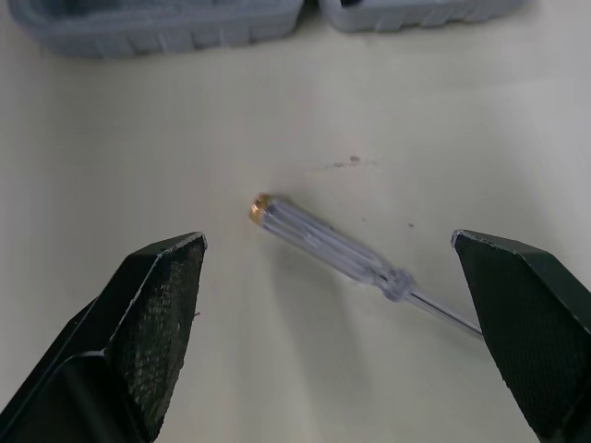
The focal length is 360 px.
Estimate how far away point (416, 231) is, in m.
0.149
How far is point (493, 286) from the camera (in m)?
0.081
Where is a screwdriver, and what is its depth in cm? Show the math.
Pixel: (323, 244)
Endpoints: (361, 282), (378, 254)
Size in the image = sqrt((378 - 361)^2 + (282 - 254)^2) = 33 px
True size ≈ 1.4 cm
Depth = focal length * true size / size in the image = 360 * 1.4 / 33 = 15.3 cm
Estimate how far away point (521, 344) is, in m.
0.071
